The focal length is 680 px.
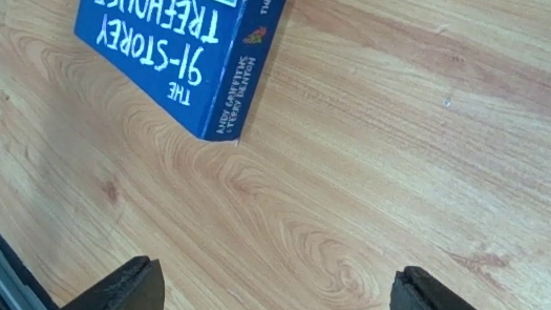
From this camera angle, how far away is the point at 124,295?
4.78 inches

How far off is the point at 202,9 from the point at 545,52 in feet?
0.515

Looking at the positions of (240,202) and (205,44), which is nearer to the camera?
(205,44)

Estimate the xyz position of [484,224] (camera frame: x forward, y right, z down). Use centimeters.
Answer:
(24.0, 7.4, 2.5)

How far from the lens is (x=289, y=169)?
31.2cm

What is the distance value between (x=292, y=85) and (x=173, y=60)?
0.063 meters

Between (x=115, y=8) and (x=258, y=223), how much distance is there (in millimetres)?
142

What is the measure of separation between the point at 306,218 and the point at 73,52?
0.240 meters

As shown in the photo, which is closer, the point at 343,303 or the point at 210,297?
the point at 343,303

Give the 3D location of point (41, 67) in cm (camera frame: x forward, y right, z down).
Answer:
(50.1, -17.2, -6.4)

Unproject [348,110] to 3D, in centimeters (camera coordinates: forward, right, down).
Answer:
(28.6, 3.1, -1.8)

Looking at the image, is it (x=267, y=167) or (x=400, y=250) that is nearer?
(x=400, y=250)

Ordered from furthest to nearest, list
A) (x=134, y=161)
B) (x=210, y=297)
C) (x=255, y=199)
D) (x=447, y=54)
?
(x=134, y=161) → (x=210, y=297) → (x=255, y=199) → (x=447, y=54)

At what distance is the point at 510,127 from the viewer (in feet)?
0.763

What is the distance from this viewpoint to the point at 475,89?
0.242 metres

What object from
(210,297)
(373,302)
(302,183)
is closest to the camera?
(373,302)

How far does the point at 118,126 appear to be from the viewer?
16.71 inches

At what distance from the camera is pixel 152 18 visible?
1.134 feet

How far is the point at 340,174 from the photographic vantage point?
0.289 metres

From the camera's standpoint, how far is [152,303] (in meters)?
0.144

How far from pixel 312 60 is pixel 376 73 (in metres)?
0.036

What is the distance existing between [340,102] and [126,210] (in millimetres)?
187

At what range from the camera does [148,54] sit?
0.348 m
